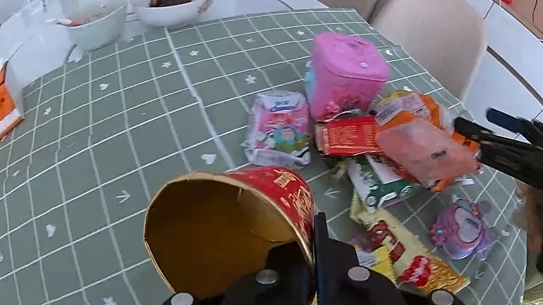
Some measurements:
The nearer to the camera, of the yellow snack wrapper at (415, 265) and the pink box at (350, 66), is the yellow snack wrapper.
The width of the pink box at (350, 66) is 8.0 cm.
From the pink box at (350, 66) to the yellow snack wrapper at (415, 265) it is 20.6 cm.
